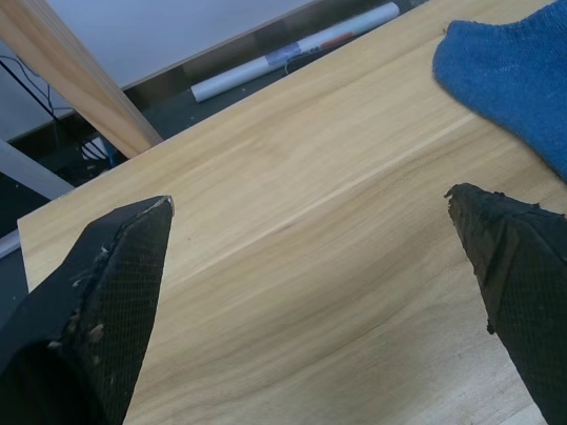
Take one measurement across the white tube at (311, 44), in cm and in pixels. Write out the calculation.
Physical size ≈ 58.5 cm
Endpoints: (193, 95), (397, 8)
Size in pixels = √((397 - 193)² + (95 - 8)²) = 222 px
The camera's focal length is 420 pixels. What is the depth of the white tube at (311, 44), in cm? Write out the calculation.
Depth = focal length · physical size / size in pixels = 420 · 58.5 / 222 = 110.7 cm
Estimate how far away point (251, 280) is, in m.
0.25
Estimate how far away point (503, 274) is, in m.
0.08
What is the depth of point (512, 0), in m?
0.32
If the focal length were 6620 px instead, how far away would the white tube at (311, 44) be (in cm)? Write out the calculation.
Depth = focal length · physical size / size in pixels = 6620 · 58.5 / 222 = 1744.5 cm
